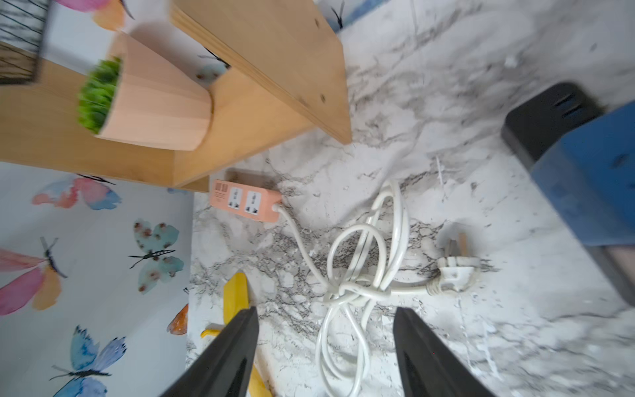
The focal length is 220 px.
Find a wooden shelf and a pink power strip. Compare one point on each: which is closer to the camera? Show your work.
Wooden shelf: at (267, 52), depth ≈ 18.5 cm
Pink power strip: at (246, 200), depth ≈ 36.2 cm
Comparison: 18.5 < 36.2
Answer: wooden shelf
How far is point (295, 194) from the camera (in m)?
0.349
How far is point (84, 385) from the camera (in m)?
0.398
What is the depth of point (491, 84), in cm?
22.4
